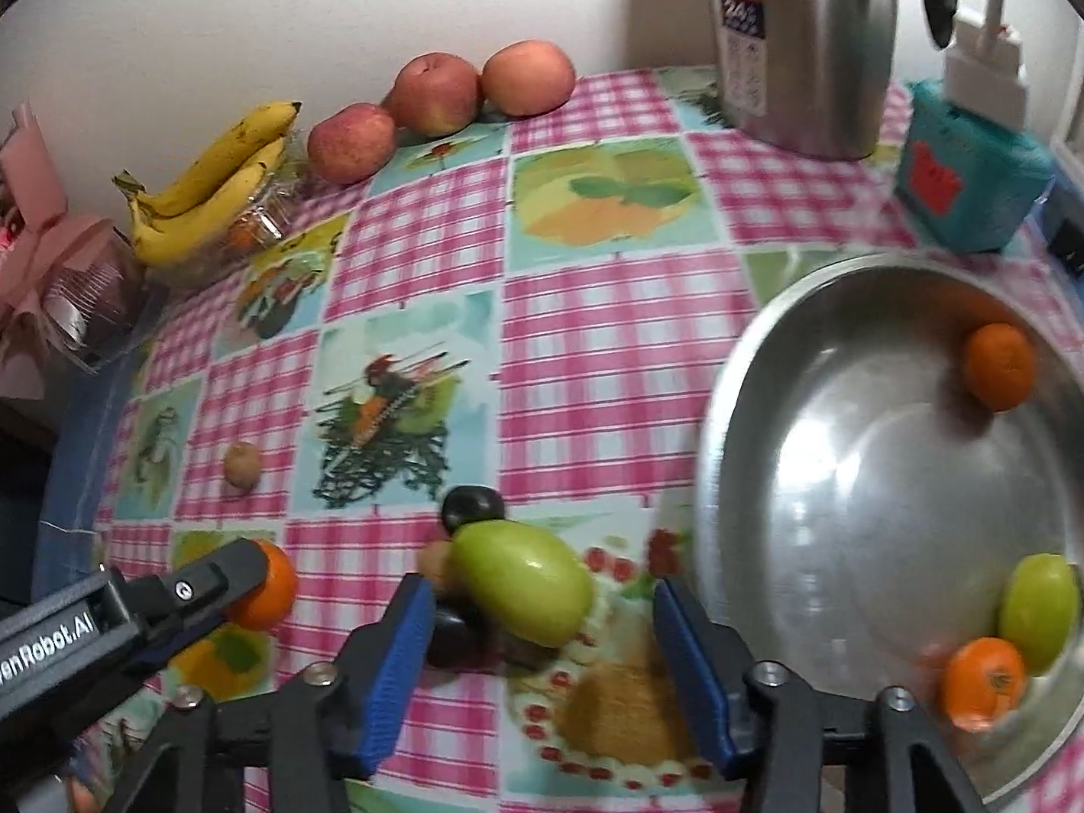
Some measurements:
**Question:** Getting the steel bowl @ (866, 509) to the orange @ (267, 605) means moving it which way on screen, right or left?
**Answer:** Left

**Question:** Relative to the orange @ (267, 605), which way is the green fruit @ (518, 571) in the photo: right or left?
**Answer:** Right

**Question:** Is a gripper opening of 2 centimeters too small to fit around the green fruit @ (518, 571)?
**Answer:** Yep

